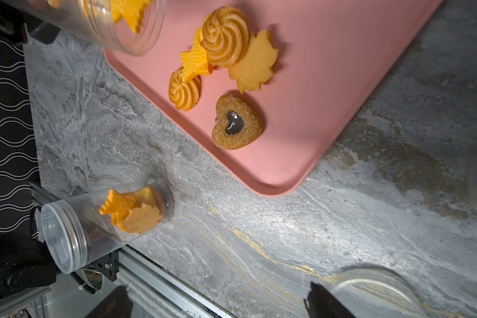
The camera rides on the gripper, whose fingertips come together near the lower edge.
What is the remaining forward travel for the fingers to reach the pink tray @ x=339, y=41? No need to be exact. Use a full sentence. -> Along the tool axis, the pink tray @ x=339, y=41 sits beyond the tool tip by 0.11 m.
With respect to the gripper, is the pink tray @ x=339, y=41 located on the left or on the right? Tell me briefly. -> The pink tray @ x=339, y=41 lies to the gripper's right.
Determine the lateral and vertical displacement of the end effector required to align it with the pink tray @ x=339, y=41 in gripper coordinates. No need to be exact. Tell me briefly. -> Shift 0.08 m to the right and 0.10 m up.
